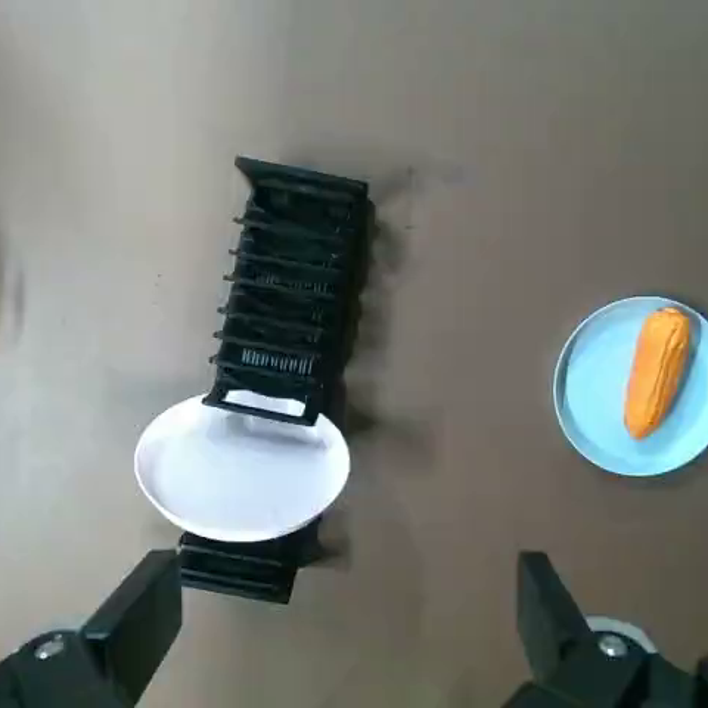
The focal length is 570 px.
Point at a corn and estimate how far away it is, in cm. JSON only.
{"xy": [658, 369], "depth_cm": 55.4}
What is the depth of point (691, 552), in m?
0.610
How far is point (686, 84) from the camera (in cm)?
56.9
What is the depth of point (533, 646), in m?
0.122
